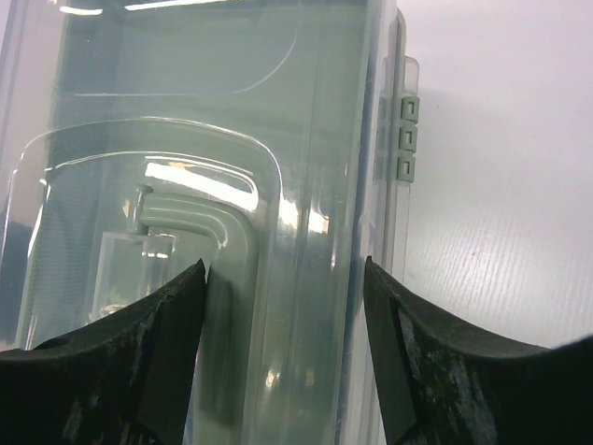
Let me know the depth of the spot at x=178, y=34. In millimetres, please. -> 178 millimetres
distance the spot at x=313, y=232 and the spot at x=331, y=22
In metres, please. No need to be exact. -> 0.10 metres
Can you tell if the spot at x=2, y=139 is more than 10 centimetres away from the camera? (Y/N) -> Y
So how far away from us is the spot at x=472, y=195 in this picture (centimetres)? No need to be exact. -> 32 centimetres
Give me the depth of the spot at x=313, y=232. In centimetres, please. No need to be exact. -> 15 centimetres
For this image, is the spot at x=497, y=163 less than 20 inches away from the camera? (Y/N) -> Y
